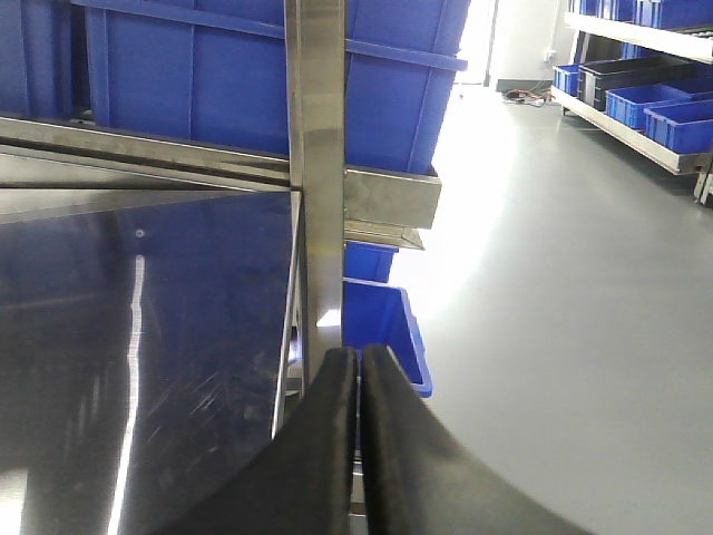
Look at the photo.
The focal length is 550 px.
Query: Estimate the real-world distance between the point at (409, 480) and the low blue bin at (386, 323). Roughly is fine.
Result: Roughly 48 inches in a straight line.
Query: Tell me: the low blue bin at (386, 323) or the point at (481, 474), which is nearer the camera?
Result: Should be the point at (481, 474).
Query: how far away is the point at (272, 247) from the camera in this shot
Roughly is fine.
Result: Approximately 21 inches.
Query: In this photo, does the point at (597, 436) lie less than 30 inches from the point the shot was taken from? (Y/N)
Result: N
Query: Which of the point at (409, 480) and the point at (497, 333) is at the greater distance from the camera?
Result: The farther one is the point at (497, 333).
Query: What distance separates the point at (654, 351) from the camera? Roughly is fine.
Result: That's 67 inches.
